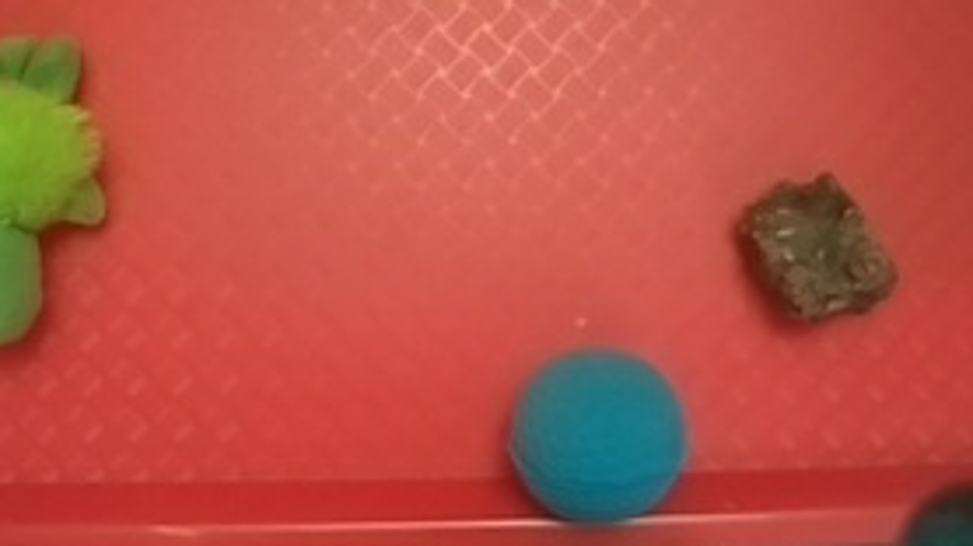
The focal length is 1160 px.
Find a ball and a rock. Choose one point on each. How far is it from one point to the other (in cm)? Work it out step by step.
Ball: at (596, 439), depth ≈ 26.9 cm
Rock: at (820, 253), depth ≈ 28.5 cm
Offset across the image ≈ 7.2 cm
Depth offset = 28.5 − 26.9 = 1.6 cm
Total distance = √(offset across the image² + depth offset²) = √(7.2² + 1.6²) = 7.4 cm
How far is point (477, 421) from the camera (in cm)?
29.1
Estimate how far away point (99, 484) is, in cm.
28.9
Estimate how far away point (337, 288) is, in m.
0.294
